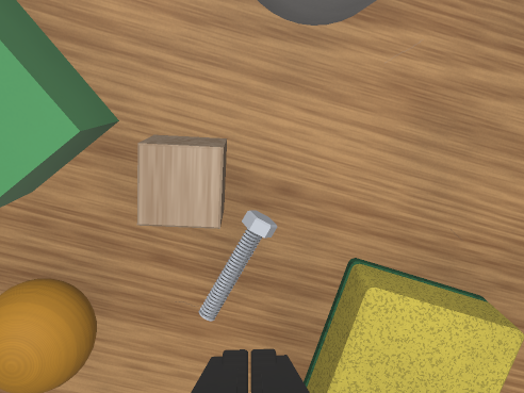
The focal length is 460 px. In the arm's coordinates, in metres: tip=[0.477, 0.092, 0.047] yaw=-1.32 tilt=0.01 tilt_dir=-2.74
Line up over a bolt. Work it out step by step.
Bolt: pixel (238, 261)
Where the gripper would land: (248, 250)
Offset right in the picture ≈ -0.004 m
Offset up in the picture ≈ -0.001 m
Picture right, in the arm's axes = (cos(yaw), sin(yaw)) = (cos(-1.32), sin(-1.32)) = (0.248, -0.969)
Picture up, in the arm's axes = (-sin(yaw), cos(yaw)) = (0.969, 0.248)
Move = offset right × picture right + offset up × picture up = -0.004 × (0.248, -0.969) + (-0.001) × (0.969, 0.248) = (-0.002, 0.004) m
New position = tip + move = (0.477, 0.092) + (-0.002, 0.004) = (0.475, 0.096) m
Distance to move = √((-0.002)² + 0.004²) = 0.004 m
Lined up before the move (within 0.02 m)? 0.004 < 0.02, so yes
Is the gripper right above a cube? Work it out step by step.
Cube: pixel (181, 181)
Where the gripper would land: (248, 250)
Offset right in the picture ≈ -0.024 m
Offset up in the picture ≈ 0.037 m
Picture right, in the arm's axes = (cos(yaw), sin(yaw)) = (cos(-1.32), sin(-1.32)) = (0.248, -0.969)
Picture up, in the arm's axes = (-sin(yaw), cos(yaw)) = (0.969, 0.248)
Move = offset right × picture right + offset up × picture up = -0.024 × (0.248, -0.969) + 0.037 × (0.969, 0.248) = (0.030, 0.032) m
New position = tip + move = (0.477, 0.092) + (0.030, 0.032) = (0.507, 0.124) m
Distance to move = √(0.030² + 0.032²) = 0.044 m
Lined up (within 0.02 m)? 0.044 ≥ 0.02, so no
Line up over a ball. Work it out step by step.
Ball: pixel (35, 337)
Where the gripper would land: (248, 250)
Offset right in the picture ≈ -0.075 m
Offset up in the picture ≈ -0.017 m
Picture right, in the arm's axes = (cos(yaw), sin(yaw)) = (cos(-1.32), sin(-1.32)) = (0.248, -0.969)
Picture up, in the arm's axes = (-sin(yaw), cos(yaw)) = (0.969, 0.248)
Move = offset right × picture right + offset up × picture up = -0.075 × (0.248, -0.969) + (-0.017) × (0.969, 0.248) = (-0.035, 0.068) m
New position = tip + move = (0.477, 0.092) + (-0.035, 0.068) = (0.442, 0.160) m
Distance to move = √((-0.035)² + 0.068²) = 0.076 m
Lined up before the move (within 0.02 m)? 0.076 ≥ 0.02, so no
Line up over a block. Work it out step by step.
Block: pixel (21, 100)
Where the gripper would land: (248, 250)
Offset right in the picture ≈ -0.070 m
Offset up in the picture ≈ 0.065 m
Picture right, in the arm's axes = (cos(yaw), sin(yaw)) = (cos(-1.32), sin(-1.32)) = (0.248, -0.969)
Picture up, in the arm's axes = (-sin(yaw), cos(yaw)) = (0.969, 0.248)
Move = offset right × picture right + offset up × picture up = -0.070 × (0.248, -0.969) + 0.065 × (0.969, 0.248) = (0.046, 0.084) m
New position = tip + move = (0.477, 0.092) + (0.046, 0.084) = (0.523, 0.176) m
Distance to move = √(0.046² + 0.084²) = 0.096 m
Lined up before the move (within 0.02 m)? 0.096 ≥ 0.02, so no
